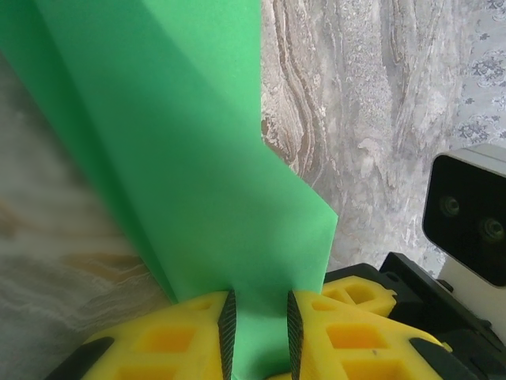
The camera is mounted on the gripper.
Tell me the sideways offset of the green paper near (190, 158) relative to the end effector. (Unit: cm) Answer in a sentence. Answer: It's 1.7 cm left.
